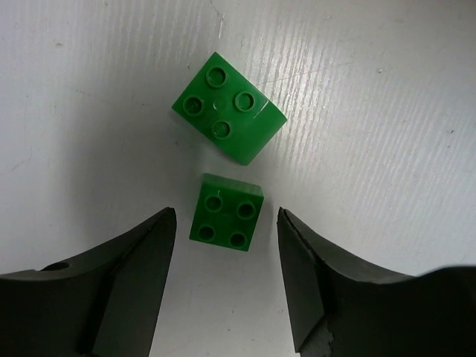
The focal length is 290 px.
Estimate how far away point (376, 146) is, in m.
0.16
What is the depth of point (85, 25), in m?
0.14
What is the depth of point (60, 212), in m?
0.16
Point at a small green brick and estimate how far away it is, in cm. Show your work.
Pixel: (220, 103)
Endpoints: (193, 79), (266, 142)
Size in pixels = √((266 - 193)² + (142 - 79)²) = 96 px
Real size ≈ 4.5 cm
Depth = focal length · real size / size in pixels = 290 · 4.5 / 96 = 13.6 cm
